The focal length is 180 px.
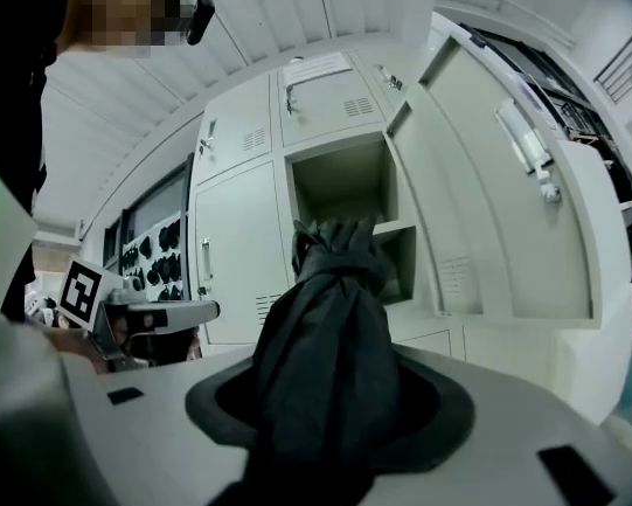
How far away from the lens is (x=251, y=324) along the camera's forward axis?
366 millimetres

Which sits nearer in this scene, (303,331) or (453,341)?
(303,331)

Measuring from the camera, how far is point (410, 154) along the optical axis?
29.9 cm

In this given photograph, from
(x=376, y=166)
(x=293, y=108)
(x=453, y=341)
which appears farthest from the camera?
(x=376, y=166)

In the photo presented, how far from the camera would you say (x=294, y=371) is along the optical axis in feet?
0.24

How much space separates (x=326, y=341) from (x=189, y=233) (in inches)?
20.80

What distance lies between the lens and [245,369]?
0.07 metres

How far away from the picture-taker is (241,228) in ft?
1.32

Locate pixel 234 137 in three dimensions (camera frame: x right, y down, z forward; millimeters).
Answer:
(-252, -350, 463)

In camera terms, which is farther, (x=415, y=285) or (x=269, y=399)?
(x=415, y=285)

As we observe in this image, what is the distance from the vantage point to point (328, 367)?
0.07m

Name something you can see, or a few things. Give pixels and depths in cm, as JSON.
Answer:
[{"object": "umbrella", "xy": [326, 338], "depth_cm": 8.1}]

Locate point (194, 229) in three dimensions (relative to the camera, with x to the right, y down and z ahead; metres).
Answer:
(-0.340, -0.066, 0.446)

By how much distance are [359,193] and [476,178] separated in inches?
21.01

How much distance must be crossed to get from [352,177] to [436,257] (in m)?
0.40

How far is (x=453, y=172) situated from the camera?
0.685ft

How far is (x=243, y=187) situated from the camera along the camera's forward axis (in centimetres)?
42.0

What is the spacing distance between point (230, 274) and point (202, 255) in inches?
4.33
